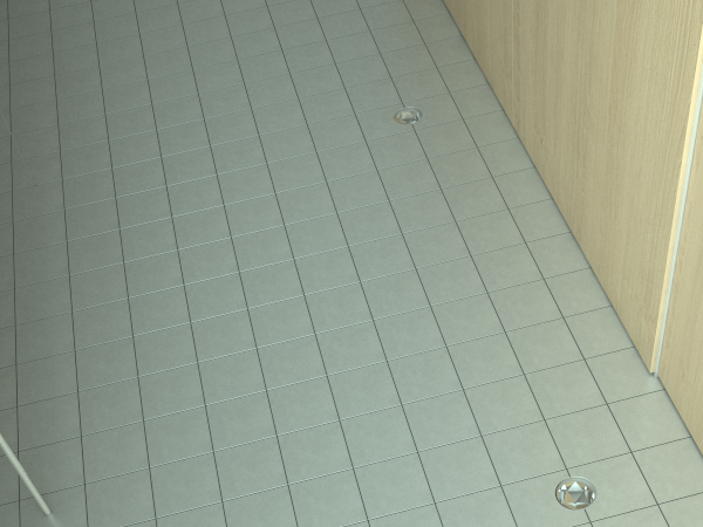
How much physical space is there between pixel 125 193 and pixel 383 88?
1.87 meters

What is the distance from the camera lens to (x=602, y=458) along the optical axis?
4.57 m

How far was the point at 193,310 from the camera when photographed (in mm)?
5747

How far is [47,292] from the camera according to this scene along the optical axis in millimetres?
6032

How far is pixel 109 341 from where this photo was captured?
565 cm

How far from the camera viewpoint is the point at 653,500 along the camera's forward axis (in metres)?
4.35

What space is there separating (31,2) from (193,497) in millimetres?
5314

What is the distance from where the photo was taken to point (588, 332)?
17.1ft

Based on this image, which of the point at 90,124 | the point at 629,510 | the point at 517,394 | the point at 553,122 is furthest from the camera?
the point at 90,124

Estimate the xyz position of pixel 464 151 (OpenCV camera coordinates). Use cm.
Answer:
(71, -67, 655)

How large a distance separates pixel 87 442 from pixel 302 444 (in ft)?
3.67

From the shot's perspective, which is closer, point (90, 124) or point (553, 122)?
point (553, 122)

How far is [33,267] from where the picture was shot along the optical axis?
6.22m

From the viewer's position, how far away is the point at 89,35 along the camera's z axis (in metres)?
8.23

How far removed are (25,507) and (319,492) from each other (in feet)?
4.74

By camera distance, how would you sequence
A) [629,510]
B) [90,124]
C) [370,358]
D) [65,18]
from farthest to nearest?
[65,18] → [90,124] → [370,358] → [629,510]

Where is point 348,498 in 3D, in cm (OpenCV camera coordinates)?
(-2, 109, 460)

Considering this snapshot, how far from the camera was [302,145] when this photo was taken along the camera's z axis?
6.81 metres

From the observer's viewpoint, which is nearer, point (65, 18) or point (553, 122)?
point (553, 122)

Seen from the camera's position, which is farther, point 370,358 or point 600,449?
point 370,358

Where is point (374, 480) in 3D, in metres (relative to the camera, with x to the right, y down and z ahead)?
(0.10, 1.01, 4.66)

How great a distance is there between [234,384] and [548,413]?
5.38 ft

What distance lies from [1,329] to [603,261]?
132 inches
